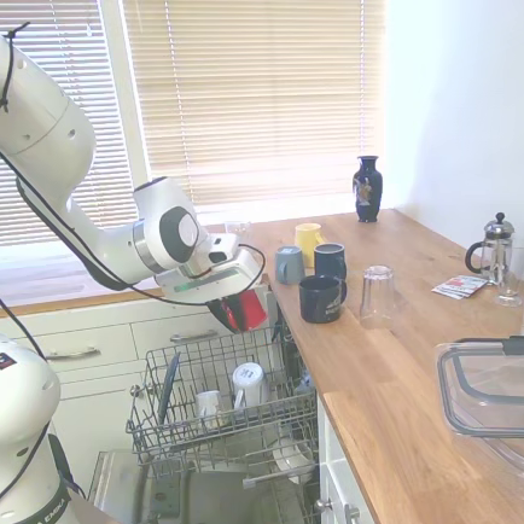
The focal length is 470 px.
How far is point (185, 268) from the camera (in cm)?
86.7
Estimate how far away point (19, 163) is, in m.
0.57
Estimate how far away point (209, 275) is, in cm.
90.6
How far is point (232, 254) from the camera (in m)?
0.86
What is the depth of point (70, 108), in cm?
58.3
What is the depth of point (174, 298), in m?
0.95
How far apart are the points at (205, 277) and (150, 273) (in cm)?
14.6
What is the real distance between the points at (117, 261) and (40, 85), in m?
0.28
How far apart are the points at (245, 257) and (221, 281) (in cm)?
7.0
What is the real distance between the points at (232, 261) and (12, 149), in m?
0.40
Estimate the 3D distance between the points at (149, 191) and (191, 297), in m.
0.24
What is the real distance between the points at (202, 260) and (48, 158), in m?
0.33
